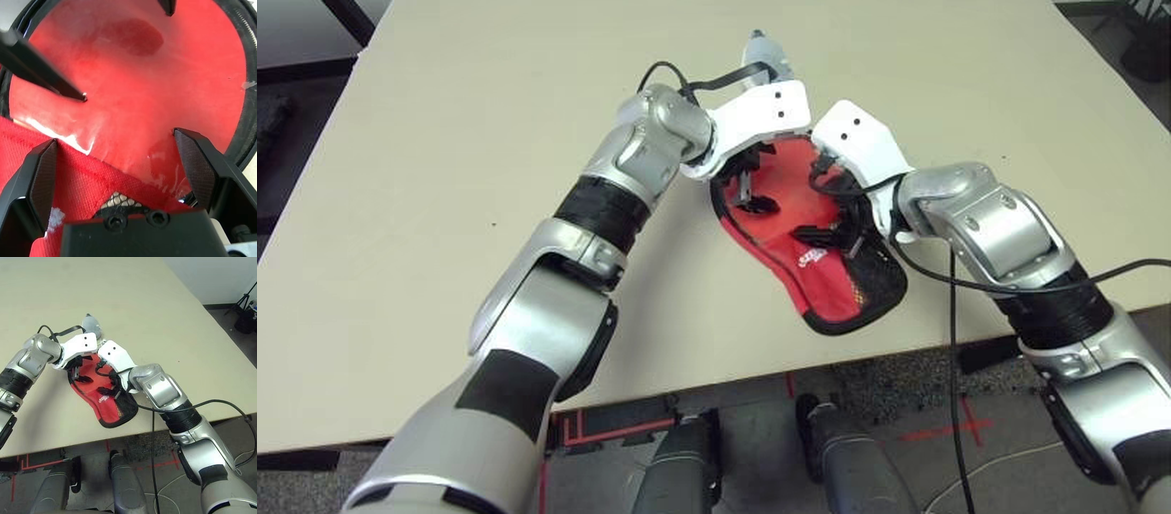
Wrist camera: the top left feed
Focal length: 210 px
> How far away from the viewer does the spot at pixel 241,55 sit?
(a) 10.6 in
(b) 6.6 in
(b) 6.6 in
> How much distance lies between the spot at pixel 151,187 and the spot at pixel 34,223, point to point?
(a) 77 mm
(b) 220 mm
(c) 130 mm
(a) 77 mm
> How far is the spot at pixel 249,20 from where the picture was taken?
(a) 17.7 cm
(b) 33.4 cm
(a) 17.7 cm
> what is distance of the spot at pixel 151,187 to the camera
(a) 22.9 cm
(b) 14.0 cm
(b) 14.0 cm
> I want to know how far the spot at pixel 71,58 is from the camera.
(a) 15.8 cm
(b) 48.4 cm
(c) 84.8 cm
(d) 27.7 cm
(a) 15.8 cm
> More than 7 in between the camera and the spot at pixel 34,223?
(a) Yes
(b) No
(b) No
